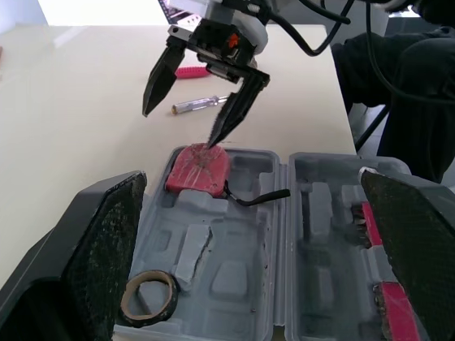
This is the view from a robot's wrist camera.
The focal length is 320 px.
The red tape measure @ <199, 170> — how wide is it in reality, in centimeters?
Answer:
5.7
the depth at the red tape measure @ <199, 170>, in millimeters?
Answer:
325
